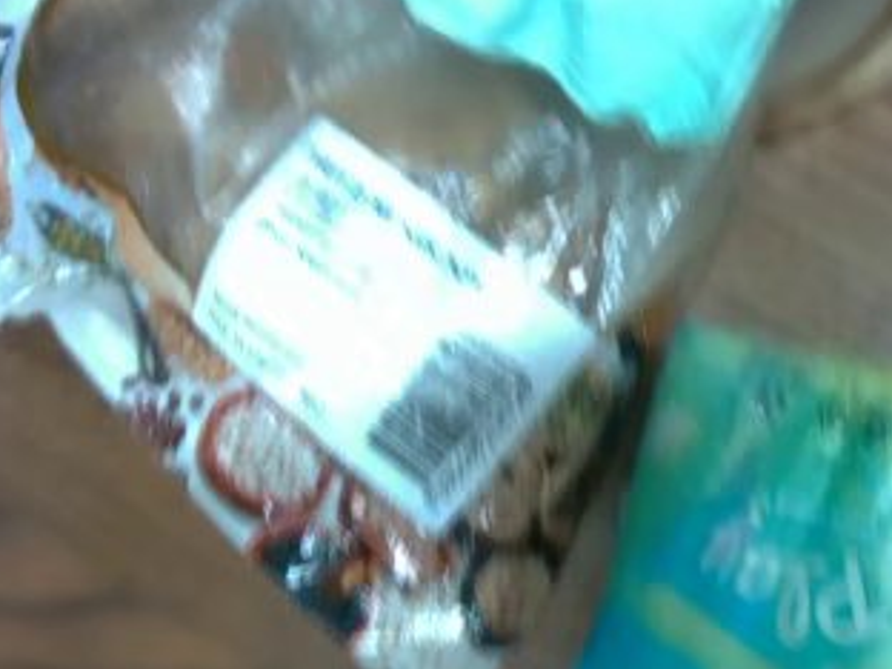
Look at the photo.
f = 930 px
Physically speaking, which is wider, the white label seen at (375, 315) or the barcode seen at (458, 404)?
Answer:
white label
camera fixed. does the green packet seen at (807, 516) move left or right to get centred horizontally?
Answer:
left
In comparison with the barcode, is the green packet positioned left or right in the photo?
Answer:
right
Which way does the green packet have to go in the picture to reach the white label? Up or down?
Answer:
up
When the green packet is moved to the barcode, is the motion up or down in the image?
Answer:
up
